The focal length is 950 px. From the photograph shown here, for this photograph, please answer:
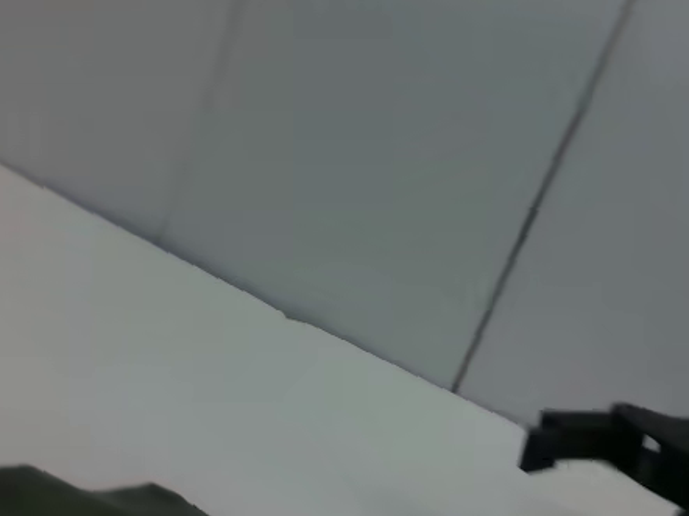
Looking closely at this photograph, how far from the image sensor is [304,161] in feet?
3.21

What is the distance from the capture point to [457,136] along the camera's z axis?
0.91 meters

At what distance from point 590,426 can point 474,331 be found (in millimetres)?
359

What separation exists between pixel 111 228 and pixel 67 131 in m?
0.14

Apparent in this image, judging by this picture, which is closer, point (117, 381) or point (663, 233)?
point (117, 381)

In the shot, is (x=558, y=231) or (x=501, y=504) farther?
(x=558, y=231)

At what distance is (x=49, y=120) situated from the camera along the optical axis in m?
1.10

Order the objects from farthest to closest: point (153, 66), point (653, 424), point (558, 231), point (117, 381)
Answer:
point (153, 66) → point (558, 231) → point (117, 381) → point (653, 424)

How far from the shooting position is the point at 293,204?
0.98m

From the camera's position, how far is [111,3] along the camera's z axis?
1060 mm

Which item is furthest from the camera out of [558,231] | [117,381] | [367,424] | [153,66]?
[153,66]

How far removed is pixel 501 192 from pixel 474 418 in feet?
0.69

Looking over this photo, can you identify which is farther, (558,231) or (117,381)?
(558,231)

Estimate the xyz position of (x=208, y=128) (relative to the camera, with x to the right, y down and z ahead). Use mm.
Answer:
(-147, -140, 1022)

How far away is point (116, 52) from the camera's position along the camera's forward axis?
106.2cm

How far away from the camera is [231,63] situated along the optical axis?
1008mm

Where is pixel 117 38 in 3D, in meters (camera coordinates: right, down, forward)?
(-0.253, -0.246, 1.060)

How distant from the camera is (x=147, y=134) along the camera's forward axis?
1.05 m

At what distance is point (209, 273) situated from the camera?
102.7cm

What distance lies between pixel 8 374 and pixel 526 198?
0.50 meters

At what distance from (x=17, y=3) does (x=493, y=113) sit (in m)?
0.58

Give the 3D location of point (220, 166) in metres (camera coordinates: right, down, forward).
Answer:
(-0.133, -0.099, 1.018)

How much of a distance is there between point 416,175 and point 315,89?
0.460ft
